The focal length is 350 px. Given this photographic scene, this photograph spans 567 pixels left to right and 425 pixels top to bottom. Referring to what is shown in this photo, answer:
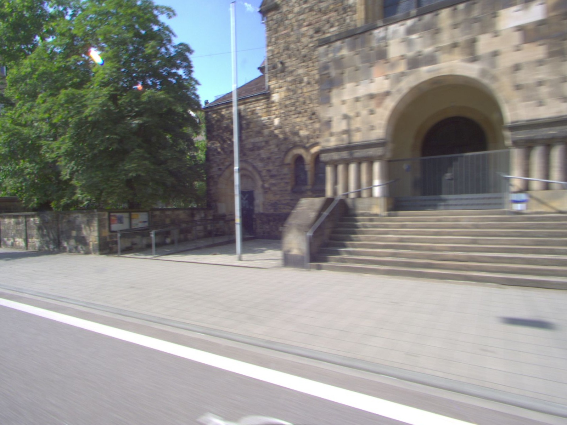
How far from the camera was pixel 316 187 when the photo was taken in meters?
15.9

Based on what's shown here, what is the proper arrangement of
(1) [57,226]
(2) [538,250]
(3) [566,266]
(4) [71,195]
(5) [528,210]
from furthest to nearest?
(1) [57,226] → (4) [71,195] → (5) [528,210] → (2) [538,250] → (3) [566,266]

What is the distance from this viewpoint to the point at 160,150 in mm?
15369

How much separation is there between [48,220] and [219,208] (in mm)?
7918

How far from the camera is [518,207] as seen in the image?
8.87 meters

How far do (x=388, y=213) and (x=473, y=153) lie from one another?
9.34ft

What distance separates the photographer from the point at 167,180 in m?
13.9

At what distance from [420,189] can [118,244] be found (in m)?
11.6

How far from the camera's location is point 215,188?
61.9 ft

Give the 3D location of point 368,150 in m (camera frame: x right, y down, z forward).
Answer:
(2.60, -1.83, 10.83)

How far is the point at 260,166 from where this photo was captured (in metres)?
17.3

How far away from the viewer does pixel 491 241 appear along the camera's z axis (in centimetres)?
806

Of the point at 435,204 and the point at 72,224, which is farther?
the point at 72,224

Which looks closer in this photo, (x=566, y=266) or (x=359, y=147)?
(x=566, y=266)

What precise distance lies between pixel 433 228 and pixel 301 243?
3493 mm

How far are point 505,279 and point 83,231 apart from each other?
1440cm

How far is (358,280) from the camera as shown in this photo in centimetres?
752

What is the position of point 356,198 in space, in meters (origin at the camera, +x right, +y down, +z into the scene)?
(2.31, -0.43, 11.04)

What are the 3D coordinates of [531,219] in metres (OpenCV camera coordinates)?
(5.91, 0.17, 8.44)

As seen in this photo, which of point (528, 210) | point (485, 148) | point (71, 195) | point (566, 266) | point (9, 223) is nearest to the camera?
point (566, 266)

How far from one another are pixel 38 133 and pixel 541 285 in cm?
1786

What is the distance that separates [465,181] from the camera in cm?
1233

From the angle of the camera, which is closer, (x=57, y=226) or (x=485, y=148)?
(x=485, y=148)
